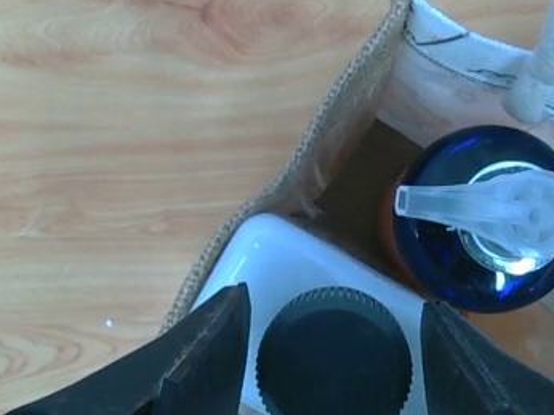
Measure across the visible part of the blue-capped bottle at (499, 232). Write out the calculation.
Real span ≈ 5.3 cm
Edge pixels: (421, 153), (553, 286)
Apparent span = sqrt((553 - 421)^2 + (286 - 153)^2) = 187 px
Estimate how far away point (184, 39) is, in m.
0.315
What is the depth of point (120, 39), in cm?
31.5
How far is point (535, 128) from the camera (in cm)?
18.4
